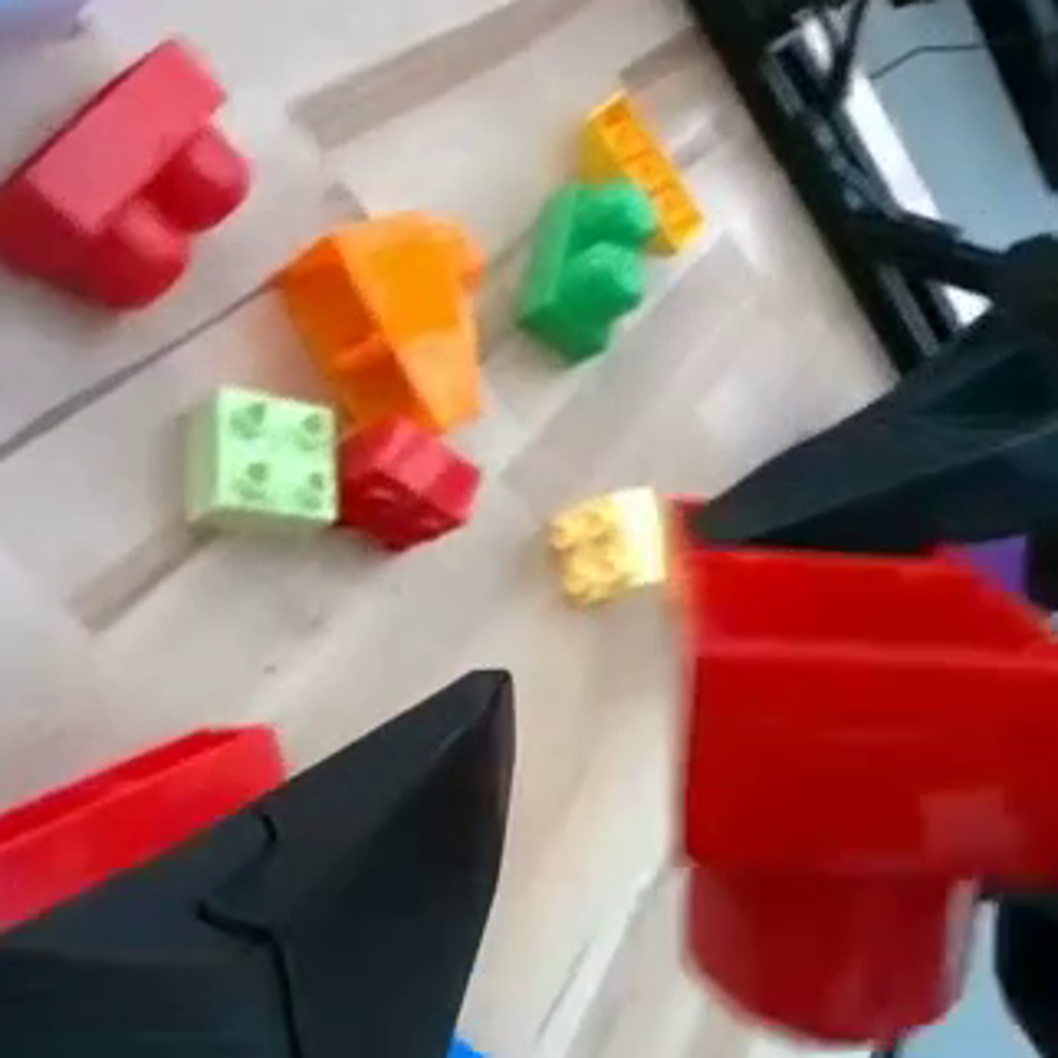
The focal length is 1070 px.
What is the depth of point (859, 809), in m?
0.083
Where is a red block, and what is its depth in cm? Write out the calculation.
Pixel: (139, 172)
Edges: (39, 278), (213, 117)
Size in the image = sqrt((213 - 39)**2 + (278 - 117)**2) = 237 px
True size ~ 5.9 cm
Depth = focal length * true size / size in the image = 1070 * 5.9 / 237 = 26.6 cm
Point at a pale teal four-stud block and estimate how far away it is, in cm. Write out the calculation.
Pixel: (264, 481)
Edges: (188, 460), (333, 460)
Size in the image = 333 - 188 = 145 px
True size ~ 3.5 cm
Depth = focal length * true size / size in the image = 1070 * 3.5 / 145 = 25.8 cm
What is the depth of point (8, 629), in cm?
23.0
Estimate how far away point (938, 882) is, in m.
0.086
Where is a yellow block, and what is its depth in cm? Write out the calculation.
Pixel: (622, 149)
Edges: (590, 116), (682, 248)
Size in the image = sqrt((682 - 590)**2 + (248 - 116)**2) = 161 px
True size ~ 6.3 cm
Depth = focal length * true size / size in the image = 1070 * 6.3 / 161 = 41.9 cm
